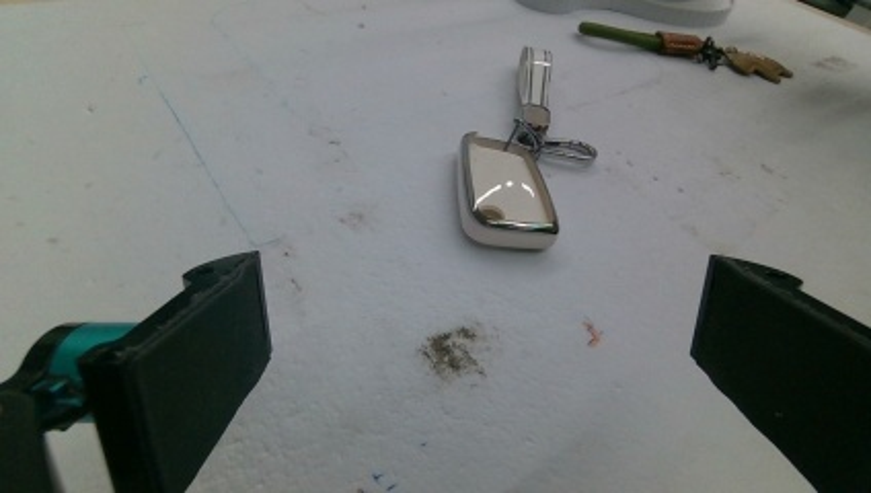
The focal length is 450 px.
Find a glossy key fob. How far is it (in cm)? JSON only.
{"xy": [506, 206], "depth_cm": 19.1}
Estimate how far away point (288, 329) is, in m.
0.155
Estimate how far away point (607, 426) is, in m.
0.148
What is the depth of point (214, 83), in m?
0.250
